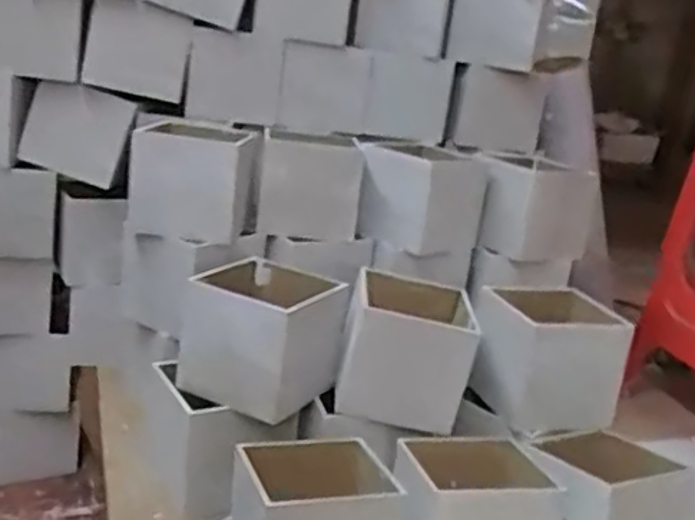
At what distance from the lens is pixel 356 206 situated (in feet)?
3.061

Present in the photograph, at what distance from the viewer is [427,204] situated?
3.089 ft

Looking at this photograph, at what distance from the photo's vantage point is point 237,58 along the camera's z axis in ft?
3.261

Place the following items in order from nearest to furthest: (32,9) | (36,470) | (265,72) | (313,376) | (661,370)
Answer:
1. (313,376)
2. (32,9)
3. (265,72)
4. (36,470)
5. (661,370)

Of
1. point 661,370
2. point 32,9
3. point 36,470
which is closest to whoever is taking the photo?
point 32,9

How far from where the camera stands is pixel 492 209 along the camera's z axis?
989 millimetres

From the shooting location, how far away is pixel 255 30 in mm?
996

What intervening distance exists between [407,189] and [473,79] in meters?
0.253

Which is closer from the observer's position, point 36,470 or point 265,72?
point 265,72

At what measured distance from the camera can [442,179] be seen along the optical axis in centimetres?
95.9

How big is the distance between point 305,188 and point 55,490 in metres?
0.553

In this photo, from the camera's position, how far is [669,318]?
1.055 m

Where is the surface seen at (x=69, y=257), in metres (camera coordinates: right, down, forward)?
(-0.351, -0.004, 1.045)

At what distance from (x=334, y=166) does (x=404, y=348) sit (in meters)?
0.251

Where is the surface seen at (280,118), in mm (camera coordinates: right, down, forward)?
(-86, -180, 1042)

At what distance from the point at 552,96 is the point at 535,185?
193 millimetres

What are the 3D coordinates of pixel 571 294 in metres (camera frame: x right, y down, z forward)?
(0.239, 0.037, 0.870)

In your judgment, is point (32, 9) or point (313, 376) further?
point (32, 9)

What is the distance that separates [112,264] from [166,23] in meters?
0.300

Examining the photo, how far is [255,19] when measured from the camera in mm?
1011

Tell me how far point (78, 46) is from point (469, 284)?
534mm

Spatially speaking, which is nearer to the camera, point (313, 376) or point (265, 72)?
point (313, 376)

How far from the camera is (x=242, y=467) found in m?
0.690
